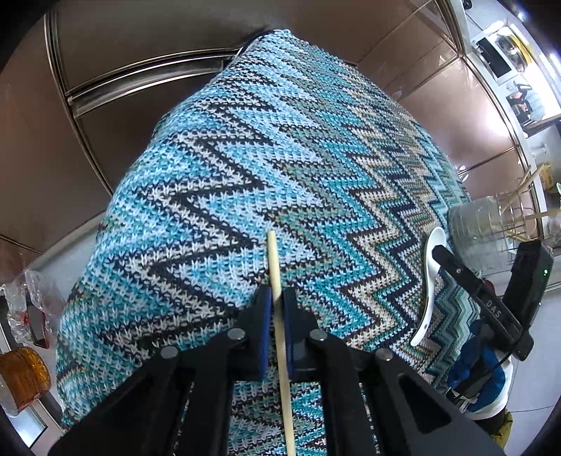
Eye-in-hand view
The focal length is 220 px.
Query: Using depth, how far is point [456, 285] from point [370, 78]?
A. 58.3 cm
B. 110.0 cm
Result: A. 58.3 cm
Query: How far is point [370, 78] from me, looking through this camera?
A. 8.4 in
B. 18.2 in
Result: B. 18.2 in
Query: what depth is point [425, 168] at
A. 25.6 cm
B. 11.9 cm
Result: A. 25.6 cm
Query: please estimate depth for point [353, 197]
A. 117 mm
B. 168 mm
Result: B. 168 mm
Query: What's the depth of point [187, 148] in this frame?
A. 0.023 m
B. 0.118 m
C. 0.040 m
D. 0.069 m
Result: B. 0.118 m
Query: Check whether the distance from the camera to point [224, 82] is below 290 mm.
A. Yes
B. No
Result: A. Yes
